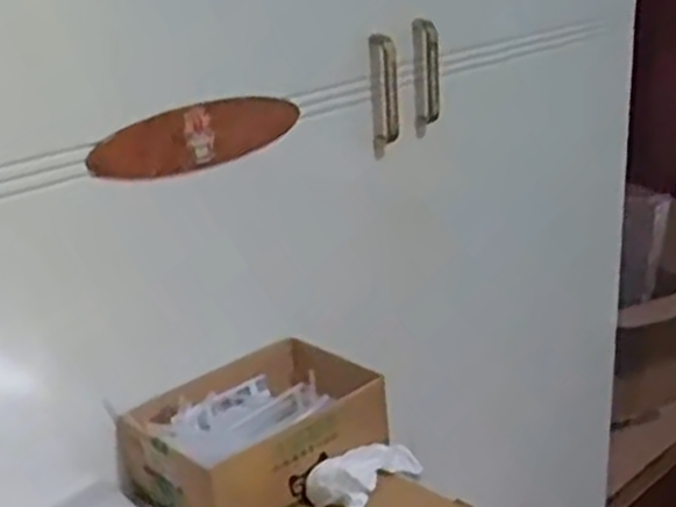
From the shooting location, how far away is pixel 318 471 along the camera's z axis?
0.687m

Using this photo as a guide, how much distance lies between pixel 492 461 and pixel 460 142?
64.3 centimetres

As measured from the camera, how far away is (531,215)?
49.37 inches

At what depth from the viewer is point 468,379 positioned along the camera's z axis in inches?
58.45

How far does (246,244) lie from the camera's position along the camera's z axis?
4.736 feet

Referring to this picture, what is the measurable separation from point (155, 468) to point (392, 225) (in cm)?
73.0

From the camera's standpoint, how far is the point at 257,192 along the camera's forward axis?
1.418 metres

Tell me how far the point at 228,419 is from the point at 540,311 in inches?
28.90

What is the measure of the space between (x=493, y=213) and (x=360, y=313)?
322 millimetres

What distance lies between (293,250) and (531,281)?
1.262ft

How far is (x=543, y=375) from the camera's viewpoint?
145.2cm

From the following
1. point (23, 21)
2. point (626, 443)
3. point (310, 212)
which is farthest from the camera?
point (626, 443)

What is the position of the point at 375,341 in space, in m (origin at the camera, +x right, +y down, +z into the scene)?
(0.064, 0.149, 1.476)

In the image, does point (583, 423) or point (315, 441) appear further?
point (583, 423)

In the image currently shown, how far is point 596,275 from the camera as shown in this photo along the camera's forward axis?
130.0cm

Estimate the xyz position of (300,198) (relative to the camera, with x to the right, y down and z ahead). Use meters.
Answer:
(-0.058, -0.087, 1.398)

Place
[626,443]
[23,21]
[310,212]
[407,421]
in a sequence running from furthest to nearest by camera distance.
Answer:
[626,443]
[407,421]
[310,212]
[23,21]

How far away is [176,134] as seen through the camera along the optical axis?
2.274 ft

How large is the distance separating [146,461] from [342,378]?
0.184 metres

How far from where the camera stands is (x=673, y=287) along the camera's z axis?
1.654 meters

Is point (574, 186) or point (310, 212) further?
point (310, 212)

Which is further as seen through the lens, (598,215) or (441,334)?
(441,334)

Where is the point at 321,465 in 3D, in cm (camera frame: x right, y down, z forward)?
(-1.3, 16.8, 69.2)
